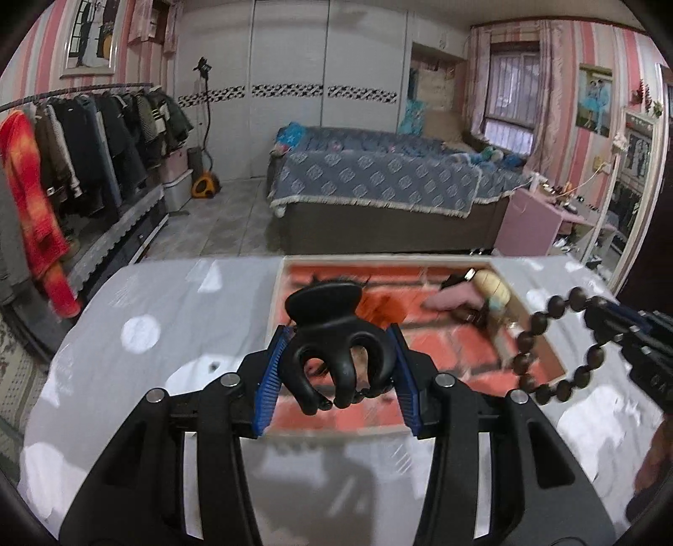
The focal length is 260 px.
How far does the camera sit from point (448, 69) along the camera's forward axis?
9.026ft

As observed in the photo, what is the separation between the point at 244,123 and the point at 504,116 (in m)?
3.364

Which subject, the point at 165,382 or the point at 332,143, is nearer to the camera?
the point at 165,382

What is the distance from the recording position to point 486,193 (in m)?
1.583

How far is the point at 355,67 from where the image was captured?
2556mm

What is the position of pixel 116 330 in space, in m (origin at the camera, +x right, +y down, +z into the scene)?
(-0.288, 0.083, 0.243)

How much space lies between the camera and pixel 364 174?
140.0 cm

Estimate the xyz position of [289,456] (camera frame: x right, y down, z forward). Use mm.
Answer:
(-39, 158, 173)

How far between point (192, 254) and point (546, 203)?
2618mm

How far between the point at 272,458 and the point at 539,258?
62.9 centimetres

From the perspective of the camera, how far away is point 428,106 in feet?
9.834

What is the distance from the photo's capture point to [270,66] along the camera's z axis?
7.884 feet

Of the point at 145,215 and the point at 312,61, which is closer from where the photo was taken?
the point at 145,215

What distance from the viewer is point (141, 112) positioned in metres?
1.210

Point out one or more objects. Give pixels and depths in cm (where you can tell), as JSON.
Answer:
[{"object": "bracelet", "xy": [539, 322]}, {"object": "white tray", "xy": [272, 311], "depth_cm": 27.2}]

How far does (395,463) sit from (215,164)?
140.52 inches

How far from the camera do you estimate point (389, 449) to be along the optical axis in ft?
0.599

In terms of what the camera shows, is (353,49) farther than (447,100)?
No
